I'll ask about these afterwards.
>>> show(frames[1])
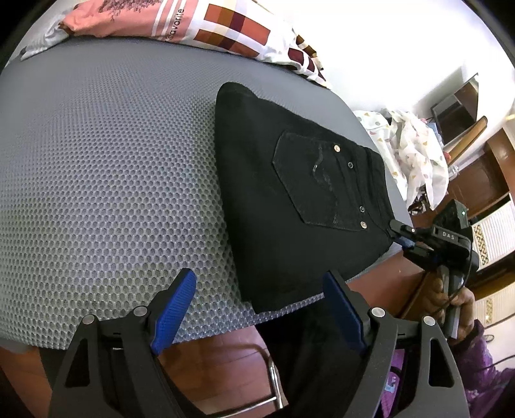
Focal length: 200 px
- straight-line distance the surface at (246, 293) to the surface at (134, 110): 22cm
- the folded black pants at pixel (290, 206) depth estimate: 17cm
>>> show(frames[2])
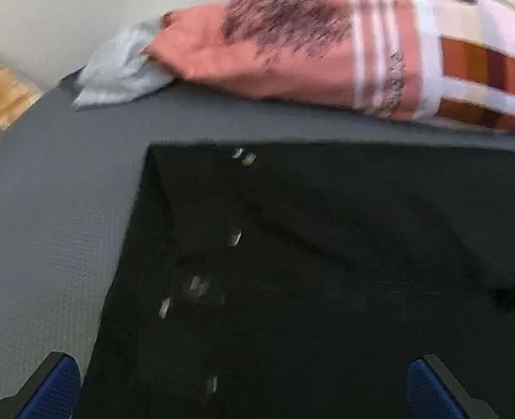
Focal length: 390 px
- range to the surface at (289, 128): 48cm
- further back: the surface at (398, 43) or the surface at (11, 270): The surface at (398, 43)
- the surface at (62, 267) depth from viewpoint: 33cm
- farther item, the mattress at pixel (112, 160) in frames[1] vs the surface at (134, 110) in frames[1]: The surface at (134, 110) in frames[1]
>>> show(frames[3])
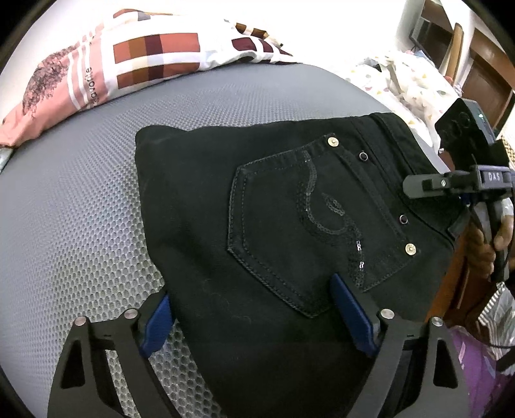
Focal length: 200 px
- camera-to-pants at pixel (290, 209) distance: 11cm
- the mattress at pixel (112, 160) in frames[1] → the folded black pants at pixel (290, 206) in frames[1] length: 16cm
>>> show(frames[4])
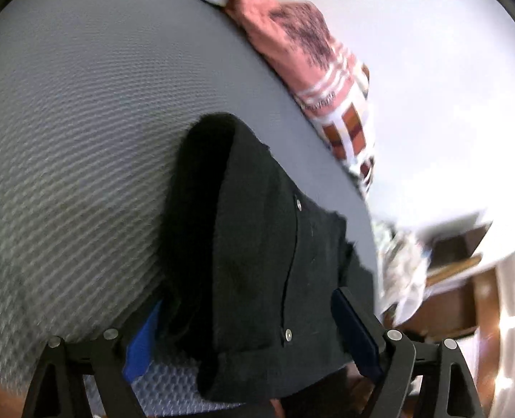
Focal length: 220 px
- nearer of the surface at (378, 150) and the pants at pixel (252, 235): The pants at pixel (252, 235)
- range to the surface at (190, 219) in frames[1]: 15cm
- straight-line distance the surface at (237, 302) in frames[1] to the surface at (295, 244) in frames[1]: 6cm
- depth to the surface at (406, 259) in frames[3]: 11cm
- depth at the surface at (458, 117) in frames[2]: 44cm
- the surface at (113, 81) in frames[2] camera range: 50cm
